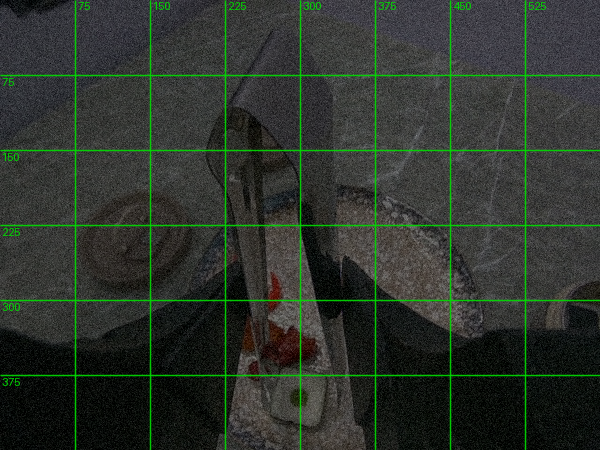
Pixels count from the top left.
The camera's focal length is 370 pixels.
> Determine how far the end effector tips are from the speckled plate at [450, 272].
260 millimetres from the fingertips.
